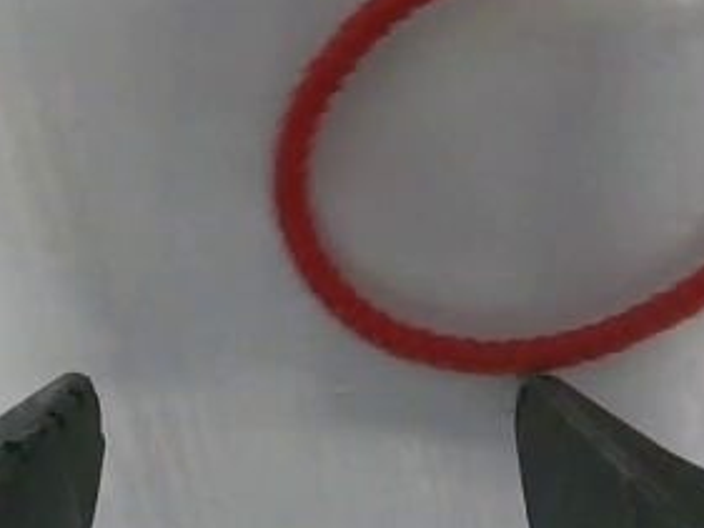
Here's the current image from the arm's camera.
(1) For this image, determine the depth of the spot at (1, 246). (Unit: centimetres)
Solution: Roughly 15.7 centimetres.
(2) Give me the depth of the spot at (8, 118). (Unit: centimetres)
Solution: Roughly 15.0 centimetres.
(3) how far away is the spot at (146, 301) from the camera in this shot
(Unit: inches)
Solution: Roughly 6.2 inches.
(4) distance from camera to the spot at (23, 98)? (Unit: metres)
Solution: Roughly 0.148 metres.
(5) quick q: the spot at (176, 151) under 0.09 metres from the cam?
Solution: No.
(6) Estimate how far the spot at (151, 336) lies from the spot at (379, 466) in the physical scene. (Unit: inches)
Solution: Roughly 1.7 inches.
